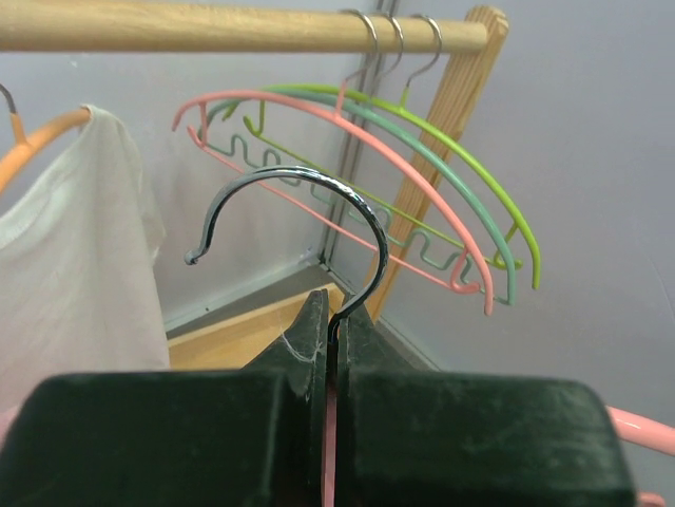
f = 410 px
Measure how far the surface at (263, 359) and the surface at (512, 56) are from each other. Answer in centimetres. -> 61.3 cm.
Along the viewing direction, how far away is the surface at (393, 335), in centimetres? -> 84.9 cm.
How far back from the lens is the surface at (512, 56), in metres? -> 0.561 m.
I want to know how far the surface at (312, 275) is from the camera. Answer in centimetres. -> 94.0 cm.
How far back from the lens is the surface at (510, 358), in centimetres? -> 72.5 cm.
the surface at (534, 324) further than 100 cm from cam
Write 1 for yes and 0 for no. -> 0
